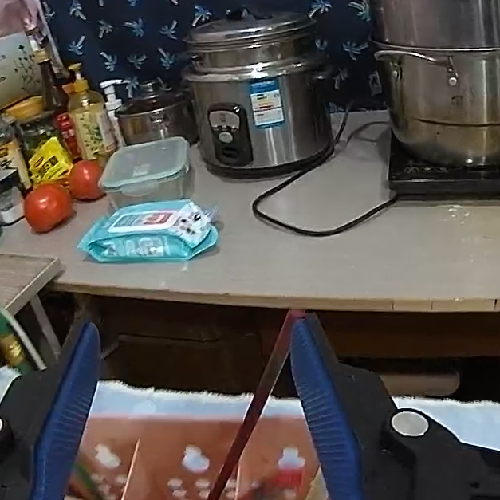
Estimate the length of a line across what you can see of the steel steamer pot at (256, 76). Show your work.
True span ≈ 23.4 cm
Opposite edges: (195, 107), (328, 77)
Span in pixels = sqrt((328 - 195)^2 + (107 - 77)^2) = 136 px
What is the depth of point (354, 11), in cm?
91.8
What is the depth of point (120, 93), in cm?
120.7
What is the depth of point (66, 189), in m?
0.925
